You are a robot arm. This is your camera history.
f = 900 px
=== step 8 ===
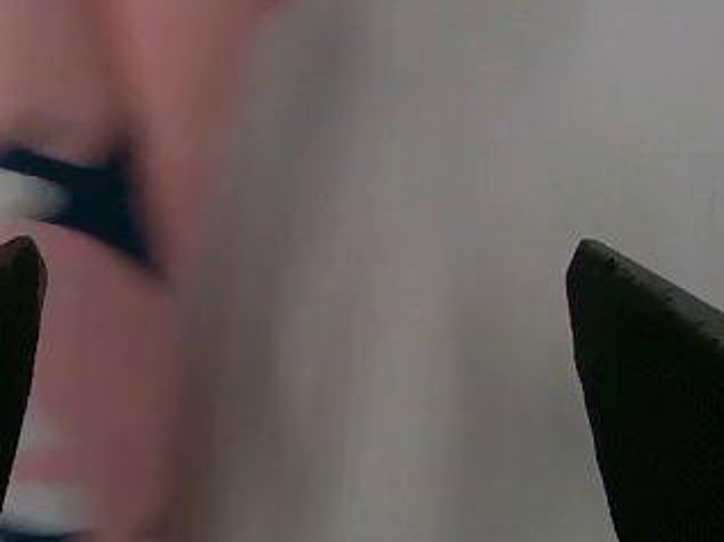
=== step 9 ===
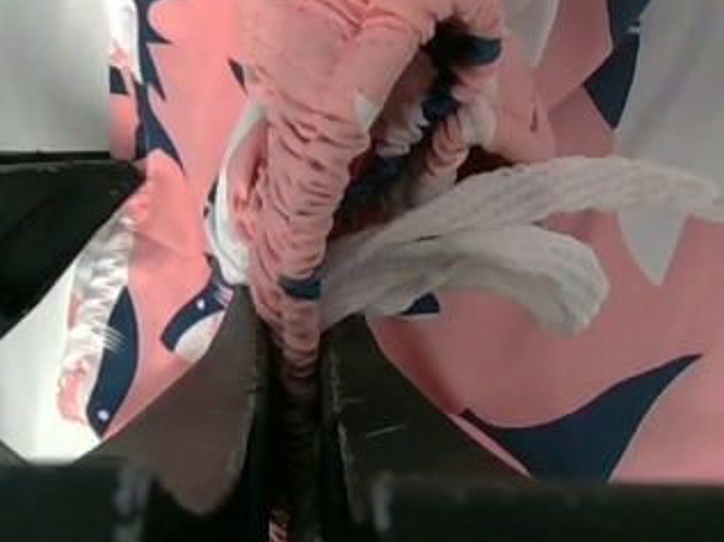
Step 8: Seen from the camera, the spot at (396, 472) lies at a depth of 0.318m.
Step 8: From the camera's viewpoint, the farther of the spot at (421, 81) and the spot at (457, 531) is the spot at (421, 81).
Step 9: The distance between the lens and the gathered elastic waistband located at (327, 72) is 0.123m.
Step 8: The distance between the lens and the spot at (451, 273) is 0.342m.
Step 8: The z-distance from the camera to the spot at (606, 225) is 0.335m.
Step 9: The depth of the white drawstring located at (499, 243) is 0.144m.
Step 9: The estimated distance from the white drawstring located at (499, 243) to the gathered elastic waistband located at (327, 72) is 0.041m.
